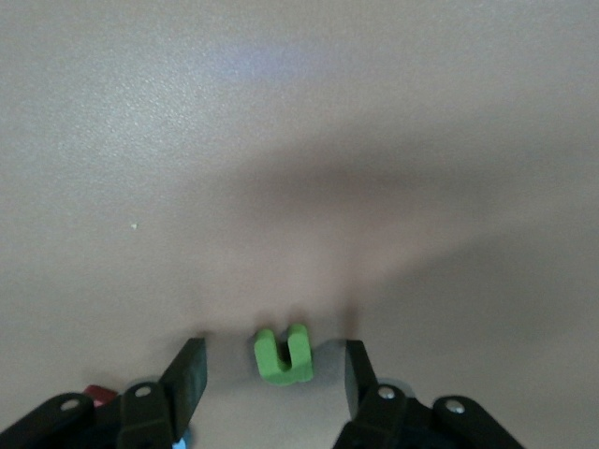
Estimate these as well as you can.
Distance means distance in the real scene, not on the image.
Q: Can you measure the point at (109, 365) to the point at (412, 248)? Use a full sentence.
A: The actual distance between the point at (109, 365) and the point at (412, 248) is close to 14.4 cm.
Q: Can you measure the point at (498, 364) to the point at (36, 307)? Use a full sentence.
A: The actual distance between the point at (498, 364) and the point at (36, 307) is close to 20.7 cm.
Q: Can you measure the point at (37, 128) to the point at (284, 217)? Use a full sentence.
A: The actual distance between the point at (37, 128) and the point at (284, 217) is close to 10.2 cm.
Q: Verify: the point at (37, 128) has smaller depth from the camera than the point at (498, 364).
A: Yes
